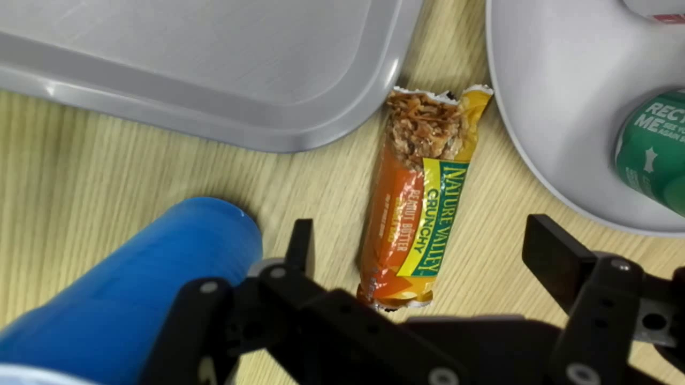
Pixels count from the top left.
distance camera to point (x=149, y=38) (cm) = 17.5
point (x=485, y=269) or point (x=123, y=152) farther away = point (x=485, y=269)
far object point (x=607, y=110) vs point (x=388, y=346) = point (x=607, y=110)
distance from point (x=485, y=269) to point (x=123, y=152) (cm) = 21.5
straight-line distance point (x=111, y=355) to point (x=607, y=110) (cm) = 23.6
